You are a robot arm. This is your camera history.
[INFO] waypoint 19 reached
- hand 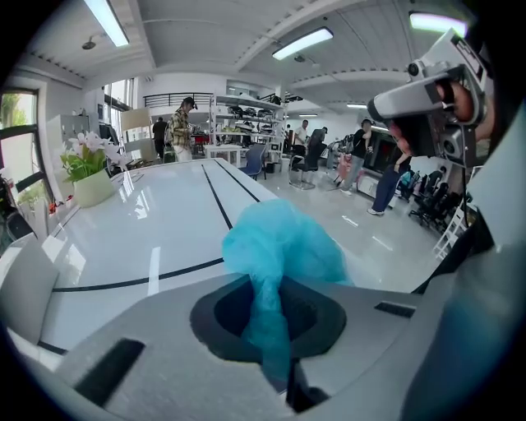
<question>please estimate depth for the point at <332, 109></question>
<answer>Roughly 4.32 m.</answer>
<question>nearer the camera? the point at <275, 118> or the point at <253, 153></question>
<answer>The point at <253, 153>.</answer>
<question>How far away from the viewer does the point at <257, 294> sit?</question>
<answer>Roughly 0.07 m.</answer>
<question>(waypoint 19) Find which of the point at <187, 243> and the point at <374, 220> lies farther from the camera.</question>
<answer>The point at <374, 220>.</answer>
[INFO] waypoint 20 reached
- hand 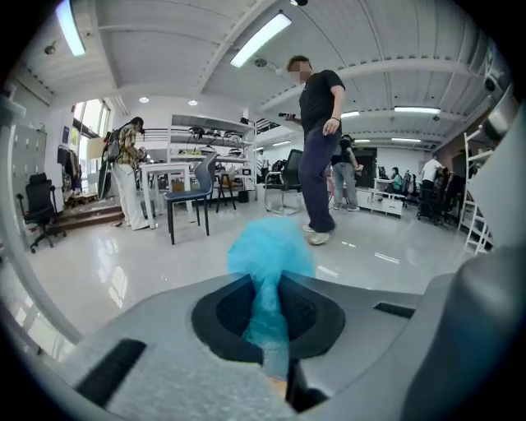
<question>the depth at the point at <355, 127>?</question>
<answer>Roughly 3.96 m.</answer>
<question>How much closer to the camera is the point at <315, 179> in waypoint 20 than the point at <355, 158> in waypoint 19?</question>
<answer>1.46 m.</answer>
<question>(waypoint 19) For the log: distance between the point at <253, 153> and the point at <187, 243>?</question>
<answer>Roughly 1.94 m.</answer>
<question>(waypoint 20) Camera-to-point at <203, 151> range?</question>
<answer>Roughly 2.35 m.</answer>
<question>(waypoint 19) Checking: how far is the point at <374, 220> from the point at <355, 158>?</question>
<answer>Roughly 1.48 m.</answer>
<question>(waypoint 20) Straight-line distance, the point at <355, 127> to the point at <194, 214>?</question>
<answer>Roughly 6.37 m.</answer>
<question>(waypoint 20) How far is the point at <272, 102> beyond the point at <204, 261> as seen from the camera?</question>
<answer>Roughly 2.18 m.</answer>
